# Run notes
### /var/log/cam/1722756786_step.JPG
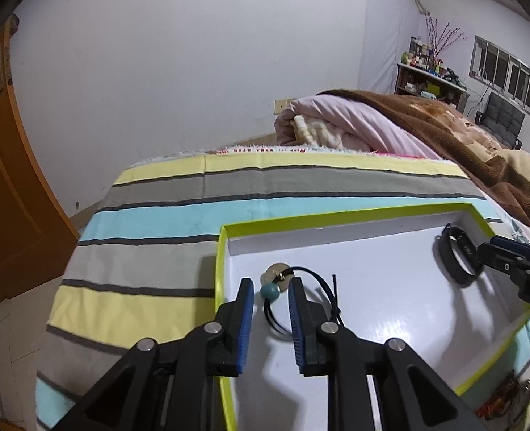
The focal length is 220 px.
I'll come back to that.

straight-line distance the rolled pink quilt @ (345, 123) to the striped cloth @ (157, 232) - 18.6 inches
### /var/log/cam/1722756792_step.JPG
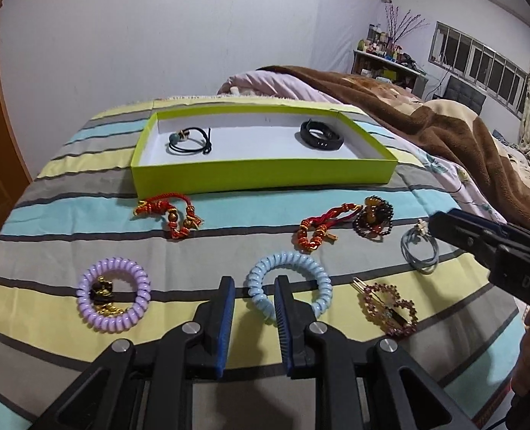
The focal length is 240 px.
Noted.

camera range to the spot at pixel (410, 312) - 5.0 inches
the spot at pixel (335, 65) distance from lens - 71.7 inches
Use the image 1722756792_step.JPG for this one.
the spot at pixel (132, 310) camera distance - 4.5 inches
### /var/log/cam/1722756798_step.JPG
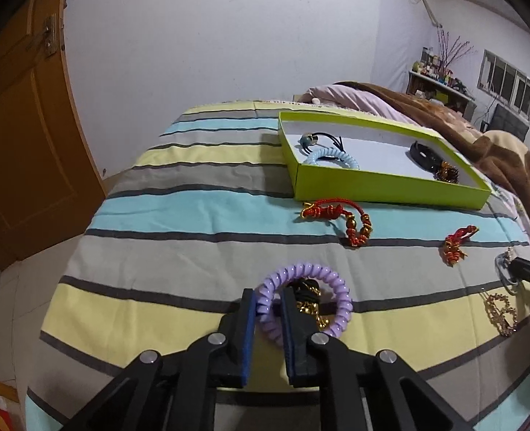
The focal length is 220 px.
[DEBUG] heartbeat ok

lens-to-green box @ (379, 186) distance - 6.9 inches
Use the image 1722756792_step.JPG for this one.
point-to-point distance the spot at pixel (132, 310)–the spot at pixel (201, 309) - 2.4 inches
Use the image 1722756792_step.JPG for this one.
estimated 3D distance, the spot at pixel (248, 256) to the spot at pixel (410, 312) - 4.8 inches
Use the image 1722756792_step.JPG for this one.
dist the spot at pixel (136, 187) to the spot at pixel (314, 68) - 79.7 inches
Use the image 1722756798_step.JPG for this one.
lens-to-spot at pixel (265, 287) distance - 4.7 inches
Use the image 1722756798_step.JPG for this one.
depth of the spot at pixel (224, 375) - 2.4 inches
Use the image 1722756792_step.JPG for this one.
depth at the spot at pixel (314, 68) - 66.7 inches
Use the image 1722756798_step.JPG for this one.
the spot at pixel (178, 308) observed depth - 4.5 inches
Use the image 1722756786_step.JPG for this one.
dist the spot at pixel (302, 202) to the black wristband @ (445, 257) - 6.1 inches
